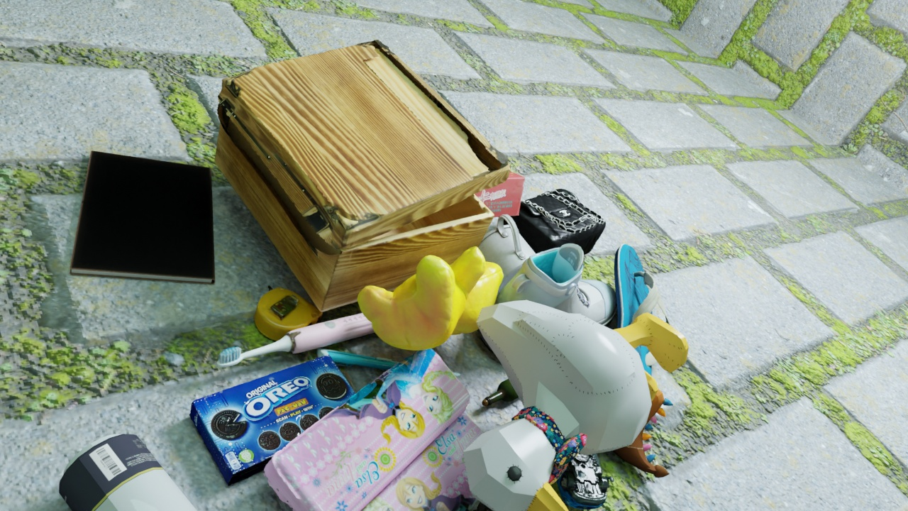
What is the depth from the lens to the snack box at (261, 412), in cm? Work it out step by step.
Edges: (205, 445), (344, 376)
Actual size across the view ≈ 15.0 cm
Apparent size = √((344 − 205)² + (445 − 376)²) = 155 px
Focal length ≈ 650 px
Distance from the camera = focal length × actual size / apparent size = 650 × 15.0 / 155 = 62.9 cm
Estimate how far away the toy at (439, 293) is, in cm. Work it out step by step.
Edges: (374, 332), (501, 268)
Actual size across the view ≈ 15.7 cm
Apparent size = √((501 − 374)² + (332 − 268)²) = 142 px
Distance from the camera = focal length × actual size / apparent size = 650 × 15.7 / 142 = 71.9 cm
